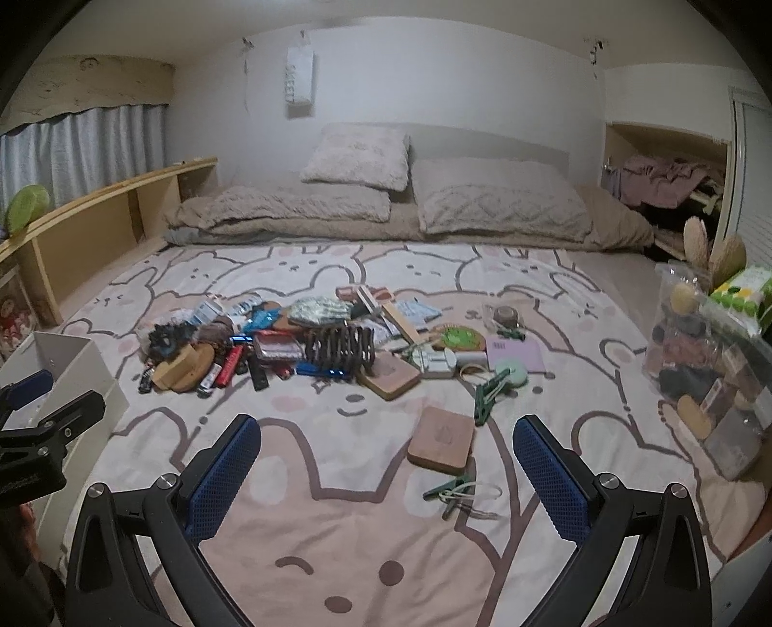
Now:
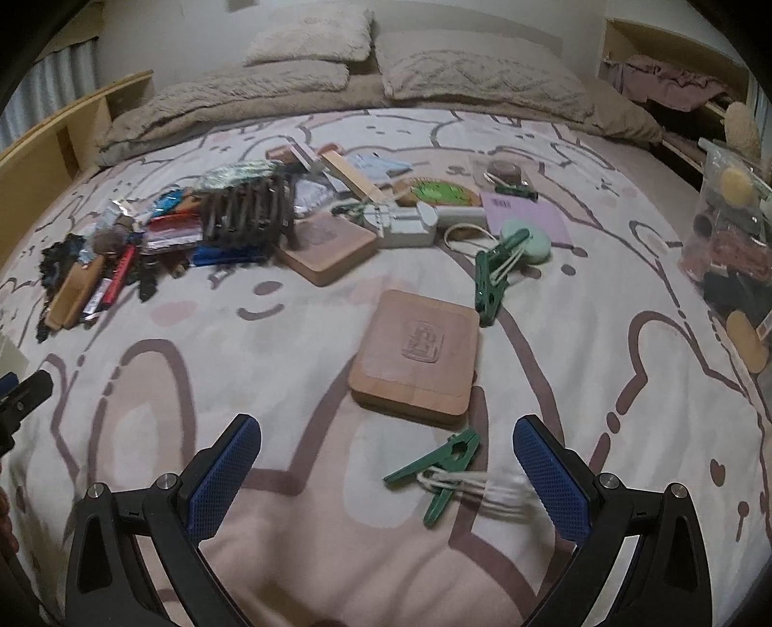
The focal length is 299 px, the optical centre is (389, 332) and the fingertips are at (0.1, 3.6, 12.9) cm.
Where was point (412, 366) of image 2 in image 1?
[439, 444]
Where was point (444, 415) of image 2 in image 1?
[454, 468]
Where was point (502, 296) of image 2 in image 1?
[490, 409]
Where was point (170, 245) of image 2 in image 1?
[280, 357]
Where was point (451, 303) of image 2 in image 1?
[460, 414]
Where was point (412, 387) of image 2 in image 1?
[438, 454]
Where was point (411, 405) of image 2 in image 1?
[437, 463]
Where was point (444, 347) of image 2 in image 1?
[456, 436]
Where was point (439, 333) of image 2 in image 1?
[453, 429]
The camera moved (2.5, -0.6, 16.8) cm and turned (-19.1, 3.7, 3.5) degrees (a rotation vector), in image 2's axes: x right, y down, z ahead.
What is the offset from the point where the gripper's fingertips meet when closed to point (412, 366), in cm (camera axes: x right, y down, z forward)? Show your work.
Match in image 1: (439, 444)
Lens distortion: too large to triangulate
Estimated depth ≈ 15.7 cm
Right of the camera = (x - centre x) * depth / focal length = (412 - 389) * 15.7 / 299 = 1.2 cm
Down from the camera = (y - centre y) * depth / focal length = (366 - 332) * 15.7 / 299 = 1.8 cm
Offset = (right, down, depth) - fingertips = (1.2, 1.8, 15.7) - (0.1, 3.6, 12.9) = (1.1, -1.8, 2.8) cm
Between the fingers? no
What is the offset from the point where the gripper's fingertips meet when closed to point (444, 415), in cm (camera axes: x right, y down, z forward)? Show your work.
Match in image 1: (454, 468)
Lens distortion: too large to triangulate
Estimated depth ≈ 14.3 cm
Right of the camera ≈ 2.8 cm
Down from the camera ≈ 4.1 cm
Offset = (right, down, depth) - fingertips = (2.8, 4.1, 14.3) - (0.1, 3.6, 12.9) = (2.7, 0.5, 1.4) cm
Between the fingers? maybe
